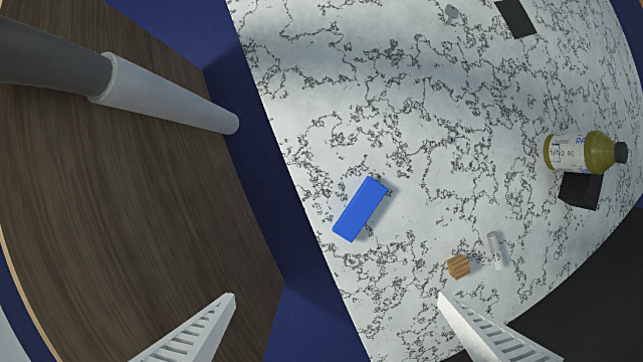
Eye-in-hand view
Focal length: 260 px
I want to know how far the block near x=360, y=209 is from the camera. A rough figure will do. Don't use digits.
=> thirty-two centimetres
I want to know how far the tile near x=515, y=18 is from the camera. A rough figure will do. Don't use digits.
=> thirty-one centimetres
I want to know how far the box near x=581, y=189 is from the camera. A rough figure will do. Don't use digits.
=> twenty-nine centimetres
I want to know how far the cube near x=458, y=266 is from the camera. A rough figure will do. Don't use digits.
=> thirty-two centimetres
